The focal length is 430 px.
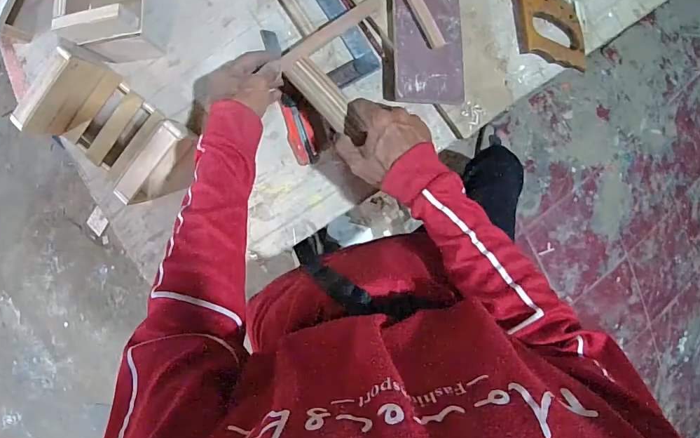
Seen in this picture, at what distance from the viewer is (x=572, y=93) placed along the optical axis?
1.20 m

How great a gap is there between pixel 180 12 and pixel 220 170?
308mm

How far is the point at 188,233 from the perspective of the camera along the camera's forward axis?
0.38 meters

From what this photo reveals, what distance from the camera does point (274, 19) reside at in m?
0.54

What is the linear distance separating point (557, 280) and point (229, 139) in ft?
3.87

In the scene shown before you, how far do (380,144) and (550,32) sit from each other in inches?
14.97

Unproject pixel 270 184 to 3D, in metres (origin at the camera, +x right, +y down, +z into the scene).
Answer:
(-0.107, -0.047, 0.575)

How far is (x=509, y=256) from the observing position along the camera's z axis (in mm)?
394

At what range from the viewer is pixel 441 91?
1.770 feet

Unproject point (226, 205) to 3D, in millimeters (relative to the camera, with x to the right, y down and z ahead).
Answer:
(-118, -13, 402)

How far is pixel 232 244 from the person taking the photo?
0.40 metres

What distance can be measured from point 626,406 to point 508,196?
1.806 feet

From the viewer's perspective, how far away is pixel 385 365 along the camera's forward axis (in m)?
0.28

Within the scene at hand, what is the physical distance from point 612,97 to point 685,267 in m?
0.72

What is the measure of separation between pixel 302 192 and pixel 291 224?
46mm

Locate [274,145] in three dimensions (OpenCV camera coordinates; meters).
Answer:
(-0.100, -0.099, 0.569)

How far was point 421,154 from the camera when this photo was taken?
0.43 metres

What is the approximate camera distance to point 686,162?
1.25 m
